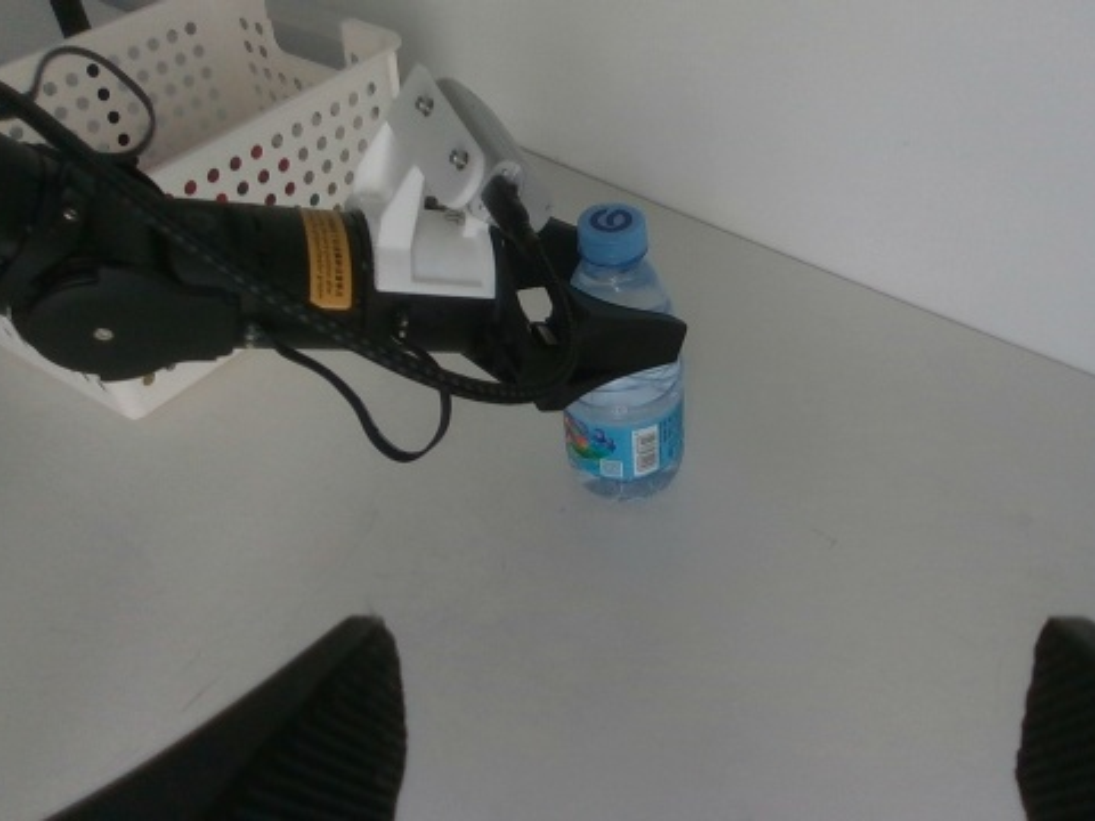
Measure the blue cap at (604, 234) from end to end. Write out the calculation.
Physical size ≈ 2.9 cm
Edges: (578, 234), (646, 234)
Size in pixels = 646 - 578 = 68 px
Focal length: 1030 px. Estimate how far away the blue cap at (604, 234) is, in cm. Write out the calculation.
Distance from the camera = focal length · physical size / size in pixels = 1030 · 2.9 / 68 = 43.9 cm
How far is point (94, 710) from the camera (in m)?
0.48
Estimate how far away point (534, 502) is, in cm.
57.3
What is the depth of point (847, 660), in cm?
49.9
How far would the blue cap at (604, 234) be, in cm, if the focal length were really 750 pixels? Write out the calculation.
Distance from the camera = focal length · physical size / size in pixels = 750 · 2.9 / 68 = 32.0 cm
